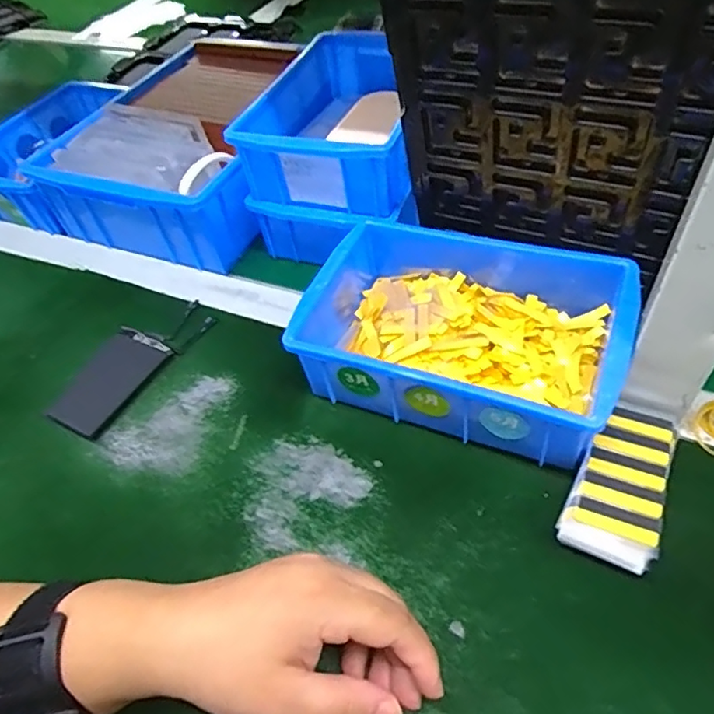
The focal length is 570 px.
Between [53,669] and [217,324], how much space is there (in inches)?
10.79

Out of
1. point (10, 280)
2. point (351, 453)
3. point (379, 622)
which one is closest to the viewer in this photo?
point (379, 622)

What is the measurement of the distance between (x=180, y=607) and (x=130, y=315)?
29.7cm

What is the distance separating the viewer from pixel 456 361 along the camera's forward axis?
37.1 cm

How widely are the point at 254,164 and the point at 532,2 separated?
23.9 cm

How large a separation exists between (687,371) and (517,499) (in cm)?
11.9

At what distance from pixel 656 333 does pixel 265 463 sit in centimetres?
24.6

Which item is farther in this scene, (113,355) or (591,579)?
(113,355)

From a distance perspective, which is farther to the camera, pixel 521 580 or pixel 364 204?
pixel 364 204

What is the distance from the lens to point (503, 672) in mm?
278

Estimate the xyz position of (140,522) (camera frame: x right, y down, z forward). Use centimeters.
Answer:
(-13.6, 10.4, 35.7)

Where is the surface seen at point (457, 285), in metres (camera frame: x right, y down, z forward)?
(0.075, -0.053, 0.422)

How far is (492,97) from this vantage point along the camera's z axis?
1.036ft

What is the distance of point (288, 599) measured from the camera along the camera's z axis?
0.795ft

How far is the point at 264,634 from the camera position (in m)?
0.236

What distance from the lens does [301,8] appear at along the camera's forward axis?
3.174 feet

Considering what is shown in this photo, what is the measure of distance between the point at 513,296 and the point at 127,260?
0.356 metres

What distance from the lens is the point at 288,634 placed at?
23.5 centimetres

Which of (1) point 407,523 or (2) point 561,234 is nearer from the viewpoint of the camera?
(1) point 407,523

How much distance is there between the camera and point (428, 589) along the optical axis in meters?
0.311

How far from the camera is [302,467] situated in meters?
0.370

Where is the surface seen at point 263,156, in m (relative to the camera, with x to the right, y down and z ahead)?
(-0.071, -0.152, 0.431)

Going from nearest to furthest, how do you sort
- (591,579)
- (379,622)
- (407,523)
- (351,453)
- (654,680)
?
1. (379,622)
2. (654,680)
3. (591,579)
4. (407,523)
5. (351,453)
